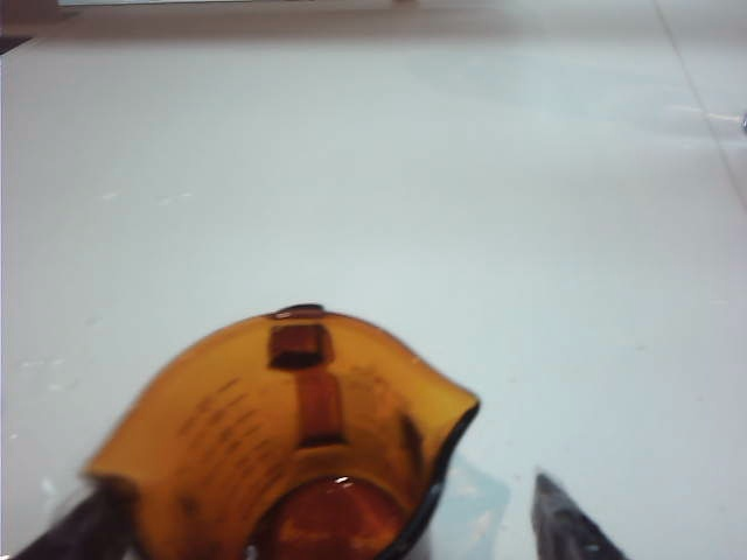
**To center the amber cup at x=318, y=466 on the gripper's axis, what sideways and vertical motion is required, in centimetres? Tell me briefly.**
Move the gripper 0.7cm to the left and 2.8cm down.

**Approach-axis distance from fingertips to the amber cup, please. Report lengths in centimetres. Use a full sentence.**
Ignoring sideways offset, the amber cup is ahead of the fingertips along the approach axis by 2.7cm.

